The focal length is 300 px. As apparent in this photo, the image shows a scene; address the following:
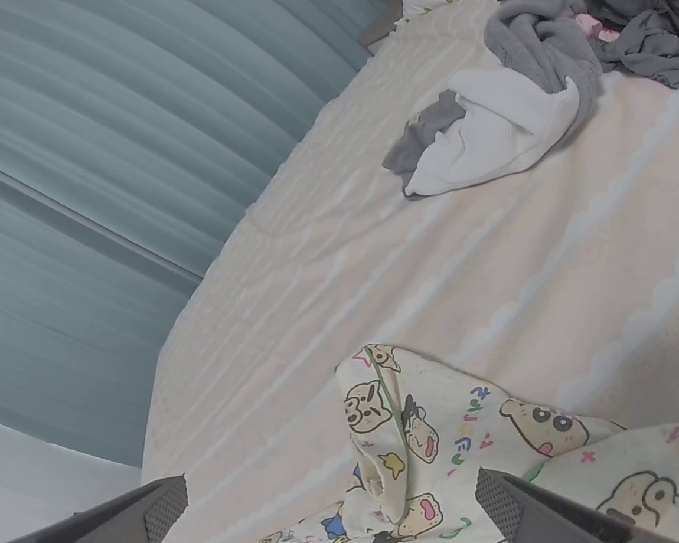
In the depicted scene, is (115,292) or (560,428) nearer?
(560,428)

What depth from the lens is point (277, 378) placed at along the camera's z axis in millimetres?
391

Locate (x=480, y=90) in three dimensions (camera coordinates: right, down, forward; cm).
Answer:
(13.3, -17.5, 26.2)

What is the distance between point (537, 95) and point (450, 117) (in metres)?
0.122

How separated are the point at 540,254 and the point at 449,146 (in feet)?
0.516

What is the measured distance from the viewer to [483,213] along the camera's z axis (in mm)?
271

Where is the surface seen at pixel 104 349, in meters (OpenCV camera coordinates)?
(-1.265, 0.373, 1.333)

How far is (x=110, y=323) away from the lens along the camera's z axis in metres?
1.296

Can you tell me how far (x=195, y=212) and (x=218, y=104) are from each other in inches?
18.06

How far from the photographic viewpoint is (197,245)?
1.311m

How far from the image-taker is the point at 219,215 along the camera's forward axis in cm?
129.8

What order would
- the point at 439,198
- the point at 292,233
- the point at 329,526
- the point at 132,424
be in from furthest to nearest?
the point at 132,424
the point at 292,233
the point at 439,198
the point at 329,526

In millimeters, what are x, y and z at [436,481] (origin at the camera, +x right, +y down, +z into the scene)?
(65, 133, 163)

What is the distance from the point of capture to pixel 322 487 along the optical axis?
0.769 ft

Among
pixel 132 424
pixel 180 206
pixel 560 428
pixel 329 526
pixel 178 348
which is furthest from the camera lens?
pixel 132 424

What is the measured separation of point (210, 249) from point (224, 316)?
2.418ft

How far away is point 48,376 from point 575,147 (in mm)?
2220

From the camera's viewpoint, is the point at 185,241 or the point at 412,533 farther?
the point at 185,241

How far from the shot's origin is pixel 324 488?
232mm

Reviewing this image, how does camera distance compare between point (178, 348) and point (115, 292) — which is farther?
point (115, 292)

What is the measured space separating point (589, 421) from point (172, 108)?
4.710 ft

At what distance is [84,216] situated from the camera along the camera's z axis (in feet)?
3.548

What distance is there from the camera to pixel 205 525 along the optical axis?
330mm
